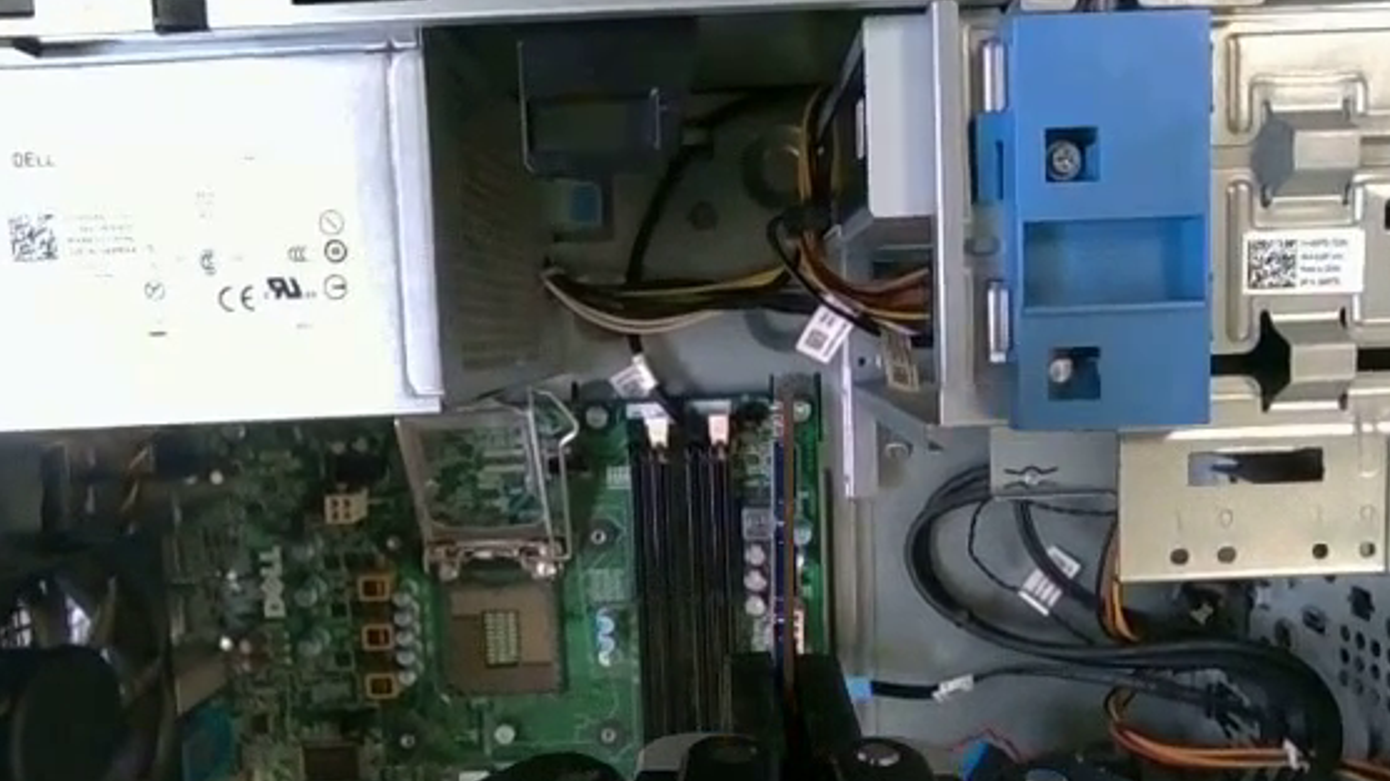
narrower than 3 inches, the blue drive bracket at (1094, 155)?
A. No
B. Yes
B

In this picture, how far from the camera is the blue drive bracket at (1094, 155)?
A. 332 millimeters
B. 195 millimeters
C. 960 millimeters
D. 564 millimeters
B

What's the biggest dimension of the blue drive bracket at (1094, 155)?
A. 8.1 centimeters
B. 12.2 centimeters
A

